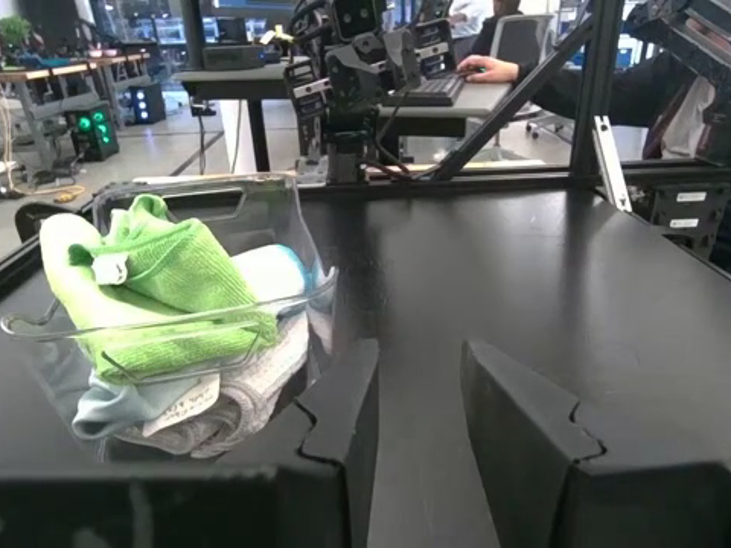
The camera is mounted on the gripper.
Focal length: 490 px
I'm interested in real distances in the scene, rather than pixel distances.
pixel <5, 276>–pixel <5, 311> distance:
0.070 m.
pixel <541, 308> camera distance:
0.424 m.
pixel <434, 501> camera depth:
0.252 m.
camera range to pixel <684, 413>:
0.297 m.
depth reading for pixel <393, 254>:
0.537 m.
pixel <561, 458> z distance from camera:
0.061 m.
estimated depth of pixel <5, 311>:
0.466 m.
